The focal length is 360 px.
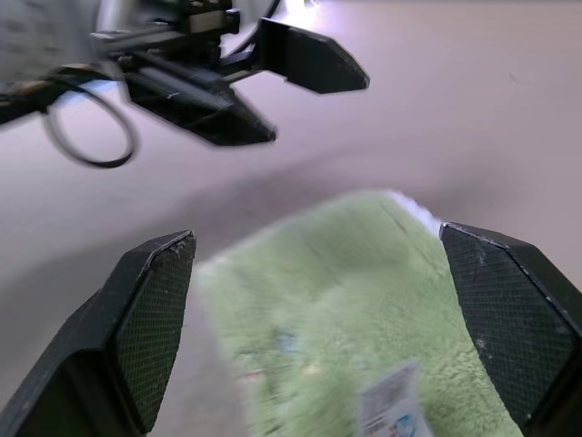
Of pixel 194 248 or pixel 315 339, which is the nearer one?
pixel 194 248

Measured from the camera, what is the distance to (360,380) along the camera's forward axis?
5.55 inches

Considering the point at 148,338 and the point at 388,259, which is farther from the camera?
the point at 388,259

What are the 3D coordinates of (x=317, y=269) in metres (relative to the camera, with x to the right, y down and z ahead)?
(0.016, 0.026, 0.186)

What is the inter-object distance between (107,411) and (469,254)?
8.4 centimetres

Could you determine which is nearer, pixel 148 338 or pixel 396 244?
pixel 148 338

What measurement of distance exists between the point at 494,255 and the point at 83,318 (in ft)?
0.27

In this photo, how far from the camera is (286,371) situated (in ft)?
0.49

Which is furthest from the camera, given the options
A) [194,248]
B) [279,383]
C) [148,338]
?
[279,383]

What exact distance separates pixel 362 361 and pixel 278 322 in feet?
0.14

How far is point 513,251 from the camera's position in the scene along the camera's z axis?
73mm

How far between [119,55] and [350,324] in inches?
6.08

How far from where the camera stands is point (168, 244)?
3.35 inches

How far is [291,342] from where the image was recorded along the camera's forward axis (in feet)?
0.52

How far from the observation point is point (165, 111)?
0.14 meters

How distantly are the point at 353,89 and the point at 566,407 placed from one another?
157 millimetres

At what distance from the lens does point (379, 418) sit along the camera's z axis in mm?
130

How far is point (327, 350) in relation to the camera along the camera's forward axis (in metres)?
0.15

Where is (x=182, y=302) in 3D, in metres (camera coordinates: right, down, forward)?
(-0.027, 0.022, 0.092)

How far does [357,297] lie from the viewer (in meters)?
0.17

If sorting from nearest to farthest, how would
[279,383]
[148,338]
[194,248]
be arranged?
[148,338] → [194,248] → [279,383]

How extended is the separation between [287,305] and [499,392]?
10.8cm

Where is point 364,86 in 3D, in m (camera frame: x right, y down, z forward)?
(0.039, -0.066, 0.180)
